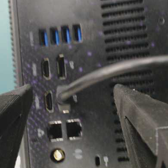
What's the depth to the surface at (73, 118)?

~7.9 inches

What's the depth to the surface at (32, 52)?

~8.1 inches

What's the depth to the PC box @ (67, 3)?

~8.0 inches

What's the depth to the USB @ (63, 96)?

~5.7 inches

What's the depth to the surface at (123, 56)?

~7.9 inches

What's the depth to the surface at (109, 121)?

~7.7 inches

